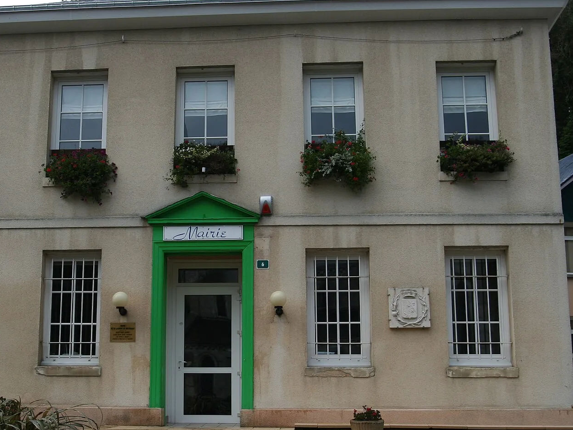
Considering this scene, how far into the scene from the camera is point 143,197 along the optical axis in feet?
38.7

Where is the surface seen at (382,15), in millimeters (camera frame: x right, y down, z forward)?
(1522, -3202, 12244)

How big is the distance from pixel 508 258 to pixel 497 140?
1.90 metres

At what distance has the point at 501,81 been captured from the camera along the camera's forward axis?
12.3m

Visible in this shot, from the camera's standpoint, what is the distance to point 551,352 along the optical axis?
11504mm

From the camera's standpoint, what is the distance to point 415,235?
11.8 m

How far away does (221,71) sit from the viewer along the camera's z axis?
1239cm

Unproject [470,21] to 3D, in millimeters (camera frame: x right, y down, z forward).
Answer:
(2971, -3133, 12481)

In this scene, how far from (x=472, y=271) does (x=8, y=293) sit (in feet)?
24.1

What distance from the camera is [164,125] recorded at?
12.0m

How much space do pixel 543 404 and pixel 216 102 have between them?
688 centimetres

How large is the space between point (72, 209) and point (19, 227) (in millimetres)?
896

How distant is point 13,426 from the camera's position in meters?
6.01

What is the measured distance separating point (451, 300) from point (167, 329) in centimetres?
448

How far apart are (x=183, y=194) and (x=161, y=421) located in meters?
3.53

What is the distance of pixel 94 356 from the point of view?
11.6 meters

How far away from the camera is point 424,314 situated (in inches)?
450

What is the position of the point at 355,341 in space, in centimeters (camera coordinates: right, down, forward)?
(106, 195, 1165)
